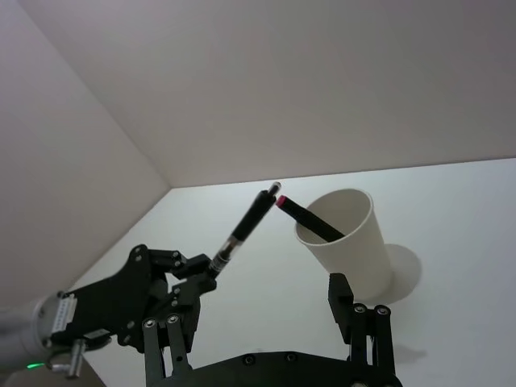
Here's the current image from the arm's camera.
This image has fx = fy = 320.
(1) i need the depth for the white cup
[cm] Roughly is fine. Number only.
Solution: 32
